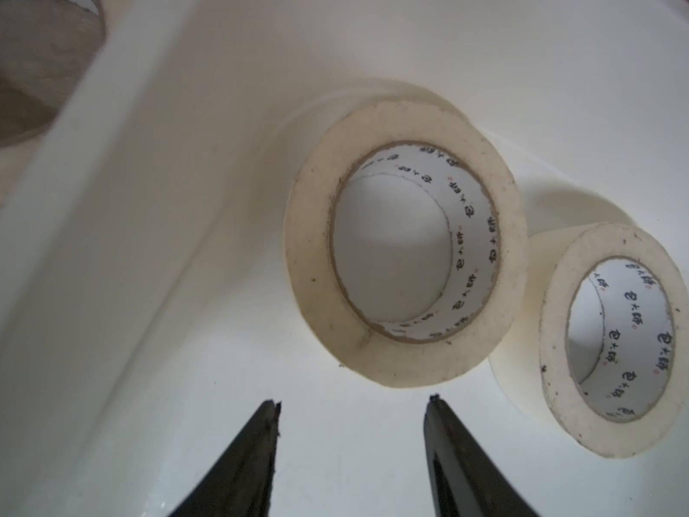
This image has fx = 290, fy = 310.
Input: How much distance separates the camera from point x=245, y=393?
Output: 13.9 cm
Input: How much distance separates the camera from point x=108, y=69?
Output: 5.4 cm
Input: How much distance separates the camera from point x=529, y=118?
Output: 13.8 cm
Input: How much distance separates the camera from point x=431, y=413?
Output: 9.3 cm
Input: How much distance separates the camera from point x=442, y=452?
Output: 8.2 cm
